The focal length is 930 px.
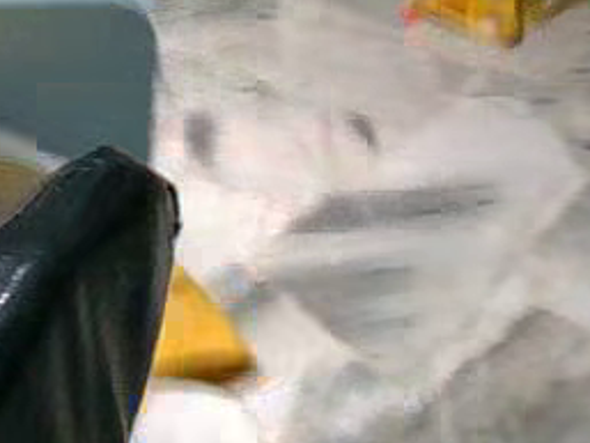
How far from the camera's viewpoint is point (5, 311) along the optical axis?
70 millimetres

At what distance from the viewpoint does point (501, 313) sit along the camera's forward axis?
51.13 inches

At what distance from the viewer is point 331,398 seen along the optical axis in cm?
118.1

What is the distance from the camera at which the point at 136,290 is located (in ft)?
0.305

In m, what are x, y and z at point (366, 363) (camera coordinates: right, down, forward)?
(0.096, 0.187, 1.225)

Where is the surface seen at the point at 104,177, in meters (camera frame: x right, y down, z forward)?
(-0.018, -0.004, 0.092)

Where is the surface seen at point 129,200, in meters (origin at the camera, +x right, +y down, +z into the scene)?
(-0.016, -0.002, 0.091)

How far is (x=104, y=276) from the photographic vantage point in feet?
0.273

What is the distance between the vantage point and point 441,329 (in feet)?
4.180

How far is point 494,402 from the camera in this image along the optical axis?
1.173 metres

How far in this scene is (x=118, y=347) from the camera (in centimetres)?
8.8

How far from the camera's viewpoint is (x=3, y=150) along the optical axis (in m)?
0.547
